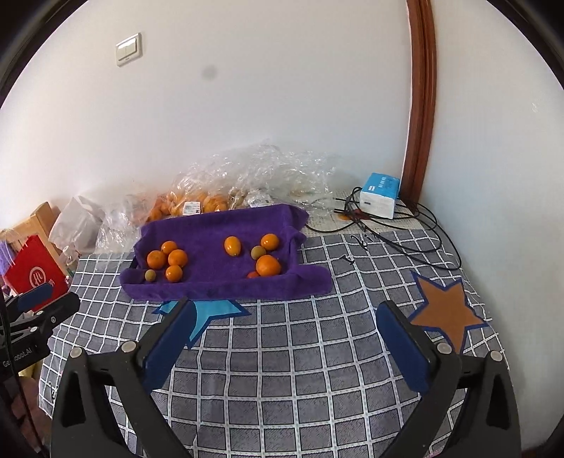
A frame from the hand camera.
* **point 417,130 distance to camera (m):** 0.475
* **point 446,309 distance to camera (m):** 0.282
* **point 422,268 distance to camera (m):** 0.359
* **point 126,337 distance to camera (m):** 0.268
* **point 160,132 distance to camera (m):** 0.483
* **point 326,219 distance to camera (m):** 0.492
